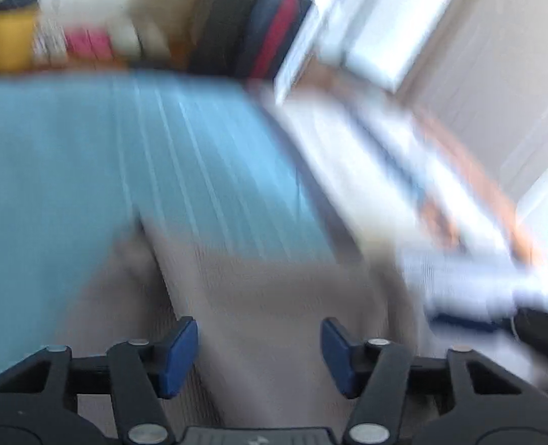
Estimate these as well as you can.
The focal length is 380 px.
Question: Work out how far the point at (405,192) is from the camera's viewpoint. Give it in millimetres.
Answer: approximately 362 mm

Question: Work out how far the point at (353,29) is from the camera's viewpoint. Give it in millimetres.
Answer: approximately 2310 mm

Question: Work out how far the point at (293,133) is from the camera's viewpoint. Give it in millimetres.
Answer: approximately 348 mm

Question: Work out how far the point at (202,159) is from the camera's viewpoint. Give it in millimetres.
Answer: approximately 271 mm

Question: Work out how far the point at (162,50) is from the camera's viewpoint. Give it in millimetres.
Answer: approximately 1380 mm

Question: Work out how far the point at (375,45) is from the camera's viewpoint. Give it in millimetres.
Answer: approximately 2410 mm

